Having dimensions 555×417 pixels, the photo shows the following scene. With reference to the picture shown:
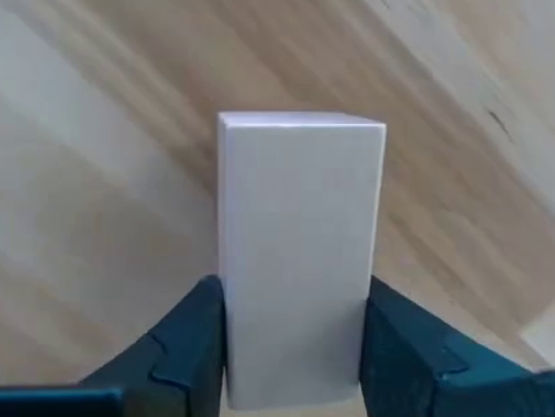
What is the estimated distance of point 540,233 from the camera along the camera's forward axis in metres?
0.13

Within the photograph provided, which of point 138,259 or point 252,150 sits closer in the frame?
point 252,150

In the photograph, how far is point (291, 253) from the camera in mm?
83

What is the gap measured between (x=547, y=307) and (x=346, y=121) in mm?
95

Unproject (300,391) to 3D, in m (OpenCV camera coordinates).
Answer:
(0.005, 0.037, 0.091)

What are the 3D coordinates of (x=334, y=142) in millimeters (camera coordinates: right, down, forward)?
(10, -11, 79)

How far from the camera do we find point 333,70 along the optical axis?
0.11 m

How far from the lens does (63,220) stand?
0.361 ft

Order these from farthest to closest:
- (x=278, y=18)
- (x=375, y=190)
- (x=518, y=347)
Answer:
1. (x=518, y=347)
2. (x=278, y=18)
3. (x=375, y=190)

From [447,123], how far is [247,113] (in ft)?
0.17

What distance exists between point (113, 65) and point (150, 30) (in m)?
0.01

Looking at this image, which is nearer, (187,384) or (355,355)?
(187,384)

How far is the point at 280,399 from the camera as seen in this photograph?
0.09 metres

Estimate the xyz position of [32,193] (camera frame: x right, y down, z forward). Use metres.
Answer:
(-0.062, -0.004, 0.107)

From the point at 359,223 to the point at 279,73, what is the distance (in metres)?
0.05

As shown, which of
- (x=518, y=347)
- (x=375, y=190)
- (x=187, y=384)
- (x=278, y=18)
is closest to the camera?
(x=187, y=384)

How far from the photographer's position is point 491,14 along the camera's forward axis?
0.371ft

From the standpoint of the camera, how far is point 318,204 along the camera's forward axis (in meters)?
0.08

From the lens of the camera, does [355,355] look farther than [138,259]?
No

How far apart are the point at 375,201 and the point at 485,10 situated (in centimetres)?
6.4

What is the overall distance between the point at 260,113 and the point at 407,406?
0.224 ft

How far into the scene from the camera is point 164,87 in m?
0.11

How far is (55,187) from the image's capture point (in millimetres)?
108
